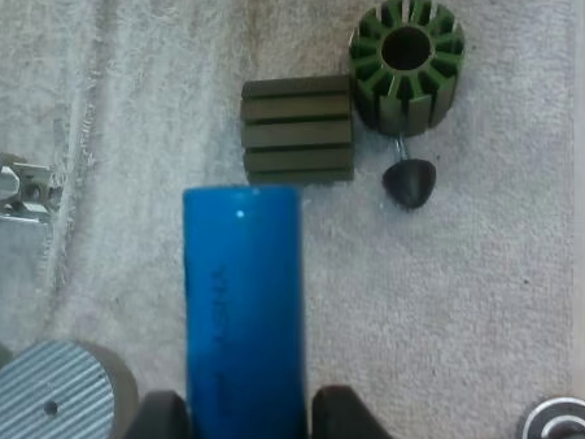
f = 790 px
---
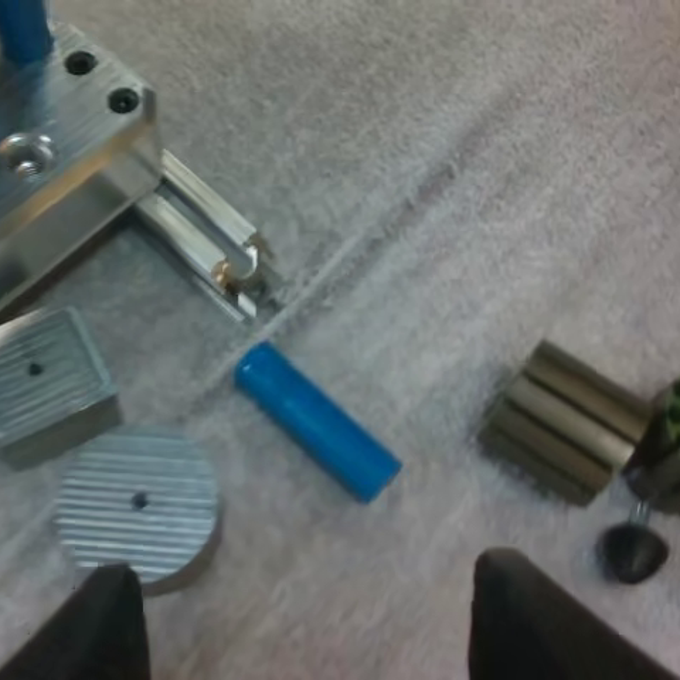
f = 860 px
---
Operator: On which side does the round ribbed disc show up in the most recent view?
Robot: Left
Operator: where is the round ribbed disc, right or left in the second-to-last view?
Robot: Left
